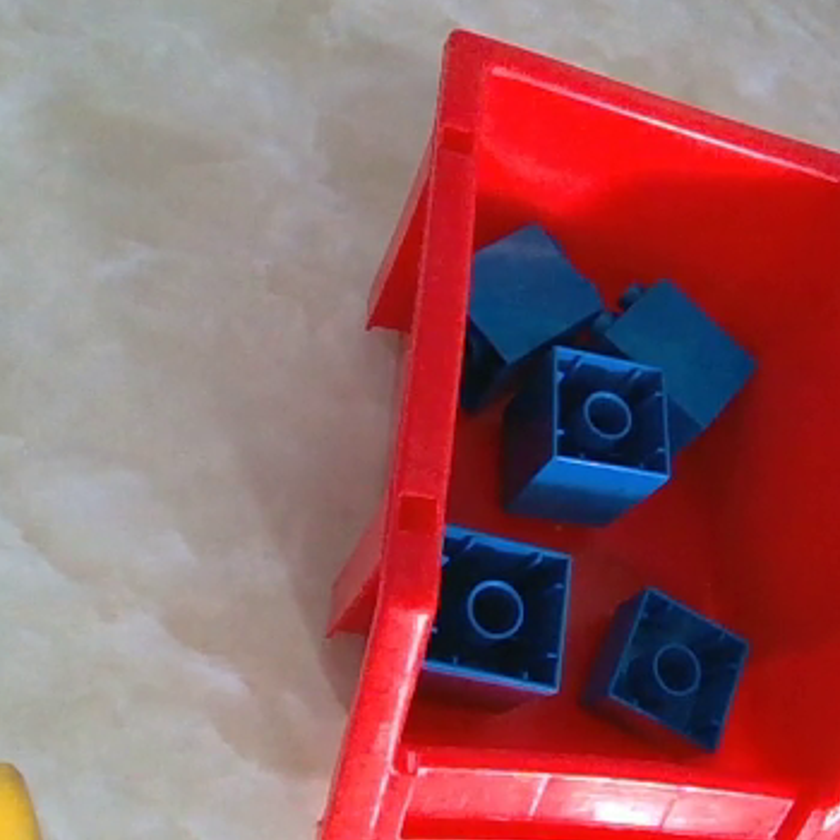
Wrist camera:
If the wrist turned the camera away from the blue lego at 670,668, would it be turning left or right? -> left
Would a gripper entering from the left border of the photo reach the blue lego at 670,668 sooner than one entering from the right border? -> no
